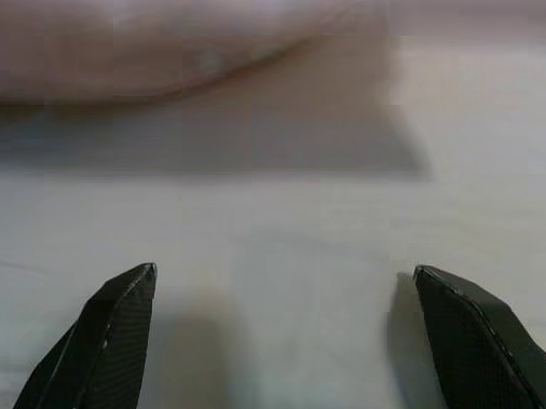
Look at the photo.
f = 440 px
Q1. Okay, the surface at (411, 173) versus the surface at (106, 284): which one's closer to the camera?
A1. surface at (106, 284)

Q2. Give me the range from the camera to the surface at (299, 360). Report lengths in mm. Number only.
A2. 106

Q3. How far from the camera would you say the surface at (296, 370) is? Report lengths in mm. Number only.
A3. 105

